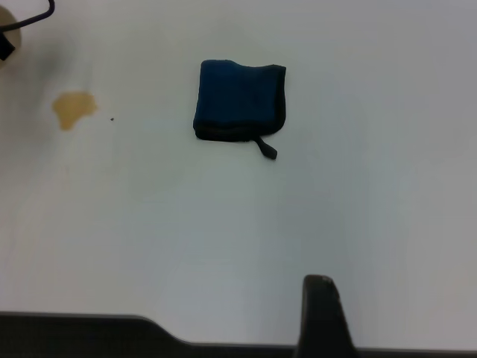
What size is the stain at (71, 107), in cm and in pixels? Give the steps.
Actual span ≈ 5.0 cm
Edges: (58, 117), (90, 95)
Span in the image = √((90 - 58)² + (117 - 95)²) = 39 px
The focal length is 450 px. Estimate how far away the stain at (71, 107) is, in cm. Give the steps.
Distance = focal length · actual span / span in the image = 450 · 5.0 / 39 = 57.7 cm
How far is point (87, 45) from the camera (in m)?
0.634
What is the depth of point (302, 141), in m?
0.552
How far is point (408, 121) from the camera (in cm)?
56.2
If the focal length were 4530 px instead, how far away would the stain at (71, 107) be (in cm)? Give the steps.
Distance = focal length · actual span / span in the image = 4530 · 5.0 / 39 = 580.8 cm
